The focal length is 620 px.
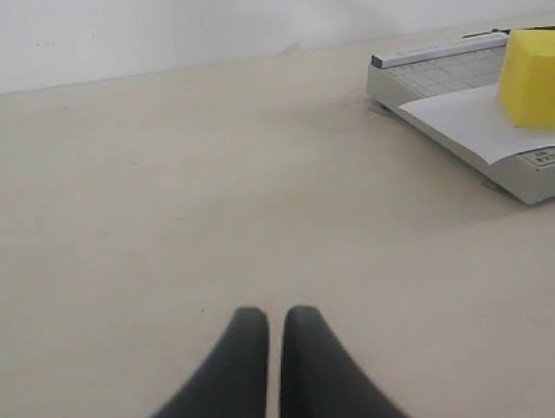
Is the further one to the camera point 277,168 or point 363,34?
point 363,34

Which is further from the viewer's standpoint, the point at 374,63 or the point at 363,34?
the point at 363,34

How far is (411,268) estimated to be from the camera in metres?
0.416

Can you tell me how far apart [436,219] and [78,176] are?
0.923 ft

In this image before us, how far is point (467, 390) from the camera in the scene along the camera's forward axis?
33.5 centimetres

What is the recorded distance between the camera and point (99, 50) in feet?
2.106

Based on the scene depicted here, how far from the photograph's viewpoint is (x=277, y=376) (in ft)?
0.362

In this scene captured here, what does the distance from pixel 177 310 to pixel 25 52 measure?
366mm

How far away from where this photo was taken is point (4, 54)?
606mm

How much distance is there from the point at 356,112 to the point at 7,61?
343 mm

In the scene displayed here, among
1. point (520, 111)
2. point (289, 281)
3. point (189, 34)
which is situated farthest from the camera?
point (189, 34)

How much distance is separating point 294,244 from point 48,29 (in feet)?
1.158

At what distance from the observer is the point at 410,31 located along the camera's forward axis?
794mm

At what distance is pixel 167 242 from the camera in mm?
434

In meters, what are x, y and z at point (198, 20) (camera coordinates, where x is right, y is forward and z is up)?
(-0.085, 0.668, 0.201)

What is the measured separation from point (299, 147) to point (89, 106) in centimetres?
21.6

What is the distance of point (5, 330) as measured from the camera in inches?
14.38

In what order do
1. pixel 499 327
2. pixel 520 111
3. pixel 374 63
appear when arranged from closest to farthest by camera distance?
pixel 499 327, pixel 520 111, pixel 374 63

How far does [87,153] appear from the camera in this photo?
53.4 cm

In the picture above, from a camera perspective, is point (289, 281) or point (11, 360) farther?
point (289, 281)

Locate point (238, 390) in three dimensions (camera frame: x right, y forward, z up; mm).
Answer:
(-5, 84, -24)

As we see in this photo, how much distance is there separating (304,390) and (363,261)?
13.42 inches

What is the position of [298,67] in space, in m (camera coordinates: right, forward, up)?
(0.023, 0.699, 0.158)
